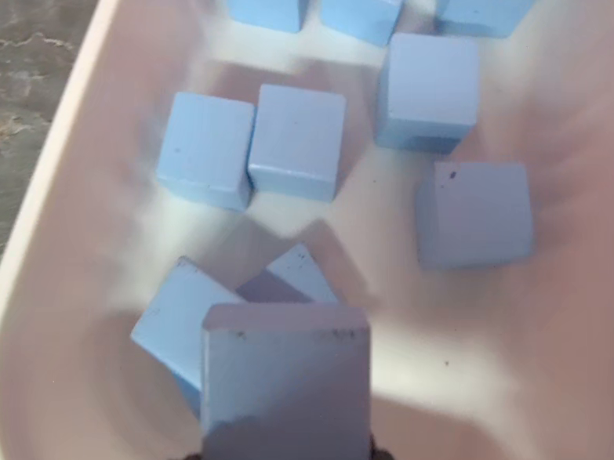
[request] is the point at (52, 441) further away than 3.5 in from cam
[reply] Yes
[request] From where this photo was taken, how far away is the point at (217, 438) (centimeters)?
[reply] 8.6
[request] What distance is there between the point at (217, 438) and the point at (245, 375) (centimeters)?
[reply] 1.0
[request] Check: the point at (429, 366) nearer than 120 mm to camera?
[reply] No
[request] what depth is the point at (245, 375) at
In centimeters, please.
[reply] 8.7
